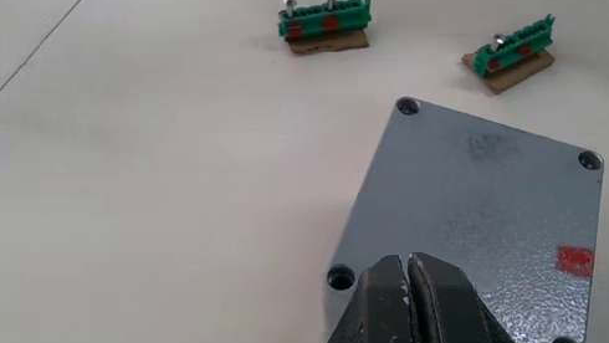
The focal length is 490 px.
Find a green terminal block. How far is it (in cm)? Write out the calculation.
Position in the image: (533, 39)
Opposite edges: (472, 68), (550, 30)
Apparent size = sqrt((550 - 472)^2 + (68 - 30)^2) = 87 px
Actual size: about 4.3 cm
Depth = focal length * actual size / apparent size = 490 * 4.3 / 87 = 24.2 cm
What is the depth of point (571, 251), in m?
0.132
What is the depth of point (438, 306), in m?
0.072
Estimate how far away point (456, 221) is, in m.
0.134
